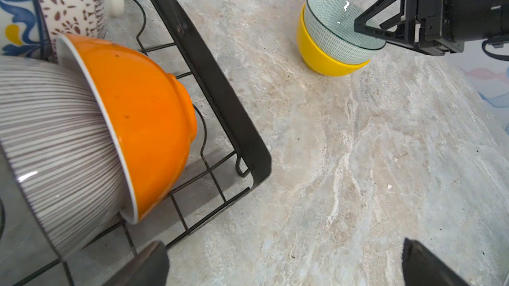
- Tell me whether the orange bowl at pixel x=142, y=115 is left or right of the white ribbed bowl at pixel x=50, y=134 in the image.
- Right.
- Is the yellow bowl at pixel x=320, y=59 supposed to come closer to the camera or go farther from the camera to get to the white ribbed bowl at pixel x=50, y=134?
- Closer.
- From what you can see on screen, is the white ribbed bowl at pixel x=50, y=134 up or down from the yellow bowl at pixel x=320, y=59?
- Down.
